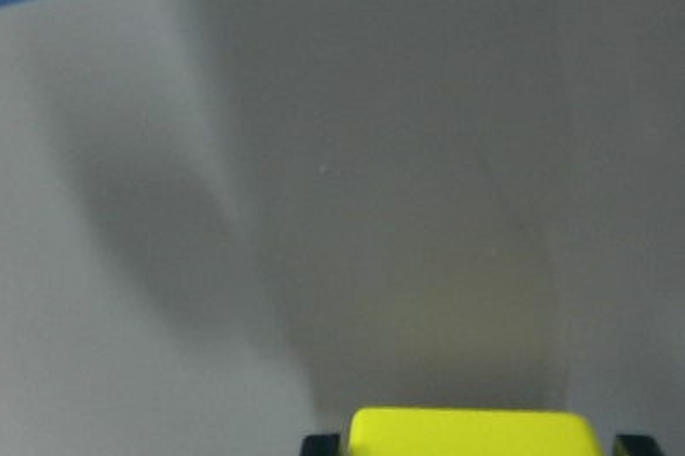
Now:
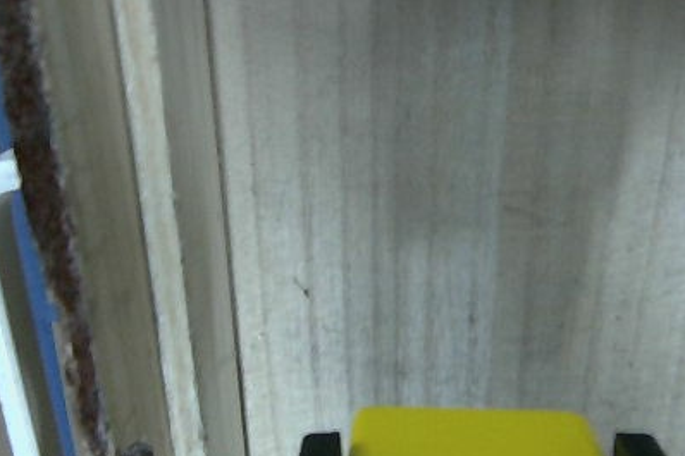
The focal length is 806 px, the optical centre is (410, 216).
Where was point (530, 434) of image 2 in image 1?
moved
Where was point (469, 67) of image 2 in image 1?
out of view
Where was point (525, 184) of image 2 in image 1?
out of view
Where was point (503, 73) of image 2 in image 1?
out of view
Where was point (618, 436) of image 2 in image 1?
on the gripper
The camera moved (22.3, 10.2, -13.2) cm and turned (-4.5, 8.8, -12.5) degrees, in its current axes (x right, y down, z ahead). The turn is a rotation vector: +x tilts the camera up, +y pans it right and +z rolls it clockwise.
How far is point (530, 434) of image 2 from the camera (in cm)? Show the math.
Match in image 1: it moved, so can't triangulate
Depth by eye ≈ 14.7 cm
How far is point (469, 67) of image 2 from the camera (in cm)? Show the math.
Match in image 1: out of view, so can't triangulate
Depth by eye ≈ 20.7 cm
